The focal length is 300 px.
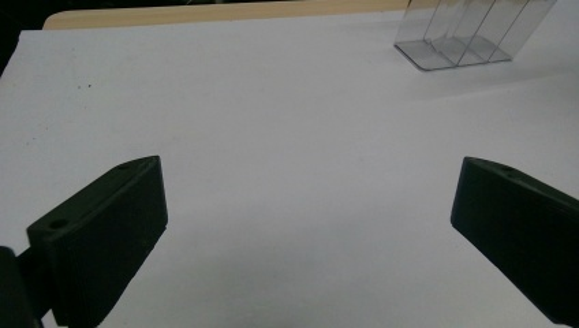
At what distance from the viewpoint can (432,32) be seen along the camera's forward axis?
31.1cm

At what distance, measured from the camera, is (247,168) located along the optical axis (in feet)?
0.665

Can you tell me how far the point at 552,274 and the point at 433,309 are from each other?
0.103 meters

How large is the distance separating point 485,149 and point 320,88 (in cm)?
14.6

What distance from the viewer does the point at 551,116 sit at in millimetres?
273

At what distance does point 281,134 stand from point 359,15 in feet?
0.816

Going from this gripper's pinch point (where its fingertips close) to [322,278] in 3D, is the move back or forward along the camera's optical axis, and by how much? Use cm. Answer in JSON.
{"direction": "forward", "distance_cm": 4.7}

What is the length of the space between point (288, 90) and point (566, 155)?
0.234 meters

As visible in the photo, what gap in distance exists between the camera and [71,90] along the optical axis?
0.238m

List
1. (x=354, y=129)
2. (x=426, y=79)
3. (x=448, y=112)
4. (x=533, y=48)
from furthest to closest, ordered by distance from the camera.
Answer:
(x=533, y=48) → (x=426, y=79) → (x=448, y=112) → (x=354, y=129)

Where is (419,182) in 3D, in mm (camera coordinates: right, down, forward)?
(91, 13, 208)

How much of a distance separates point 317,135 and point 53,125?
0.633ft

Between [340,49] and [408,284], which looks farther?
[340,49]

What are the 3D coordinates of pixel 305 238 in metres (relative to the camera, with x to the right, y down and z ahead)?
(0.009, 0.043, 0.173)

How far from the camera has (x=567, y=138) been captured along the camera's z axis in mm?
253

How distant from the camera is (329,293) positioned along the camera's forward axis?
15.4 cm

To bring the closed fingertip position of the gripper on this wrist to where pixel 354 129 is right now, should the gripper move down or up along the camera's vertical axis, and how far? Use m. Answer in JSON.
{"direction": "up", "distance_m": 0.030}

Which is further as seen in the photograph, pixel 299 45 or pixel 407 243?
pixel 299 45

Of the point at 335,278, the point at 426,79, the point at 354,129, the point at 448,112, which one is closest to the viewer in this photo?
the point at 335,278

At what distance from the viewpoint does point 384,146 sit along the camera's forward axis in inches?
8.98

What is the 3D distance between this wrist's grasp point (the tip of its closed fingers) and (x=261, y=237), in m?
0.076

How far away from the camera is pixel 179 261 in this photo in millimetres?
158

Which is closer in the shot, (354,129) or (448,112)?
(354,129)

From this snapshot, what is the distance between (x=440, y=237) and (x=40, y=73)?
333mm

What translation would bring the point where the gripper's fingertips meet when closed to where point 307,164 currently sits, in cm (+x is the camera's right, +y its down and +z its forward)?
(0.3, -0.2, 9.8)

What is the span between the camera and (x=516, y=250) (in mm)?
73

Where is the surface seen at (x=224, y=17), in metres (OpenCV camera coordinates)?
(-0.086, -0.195, 0.391)
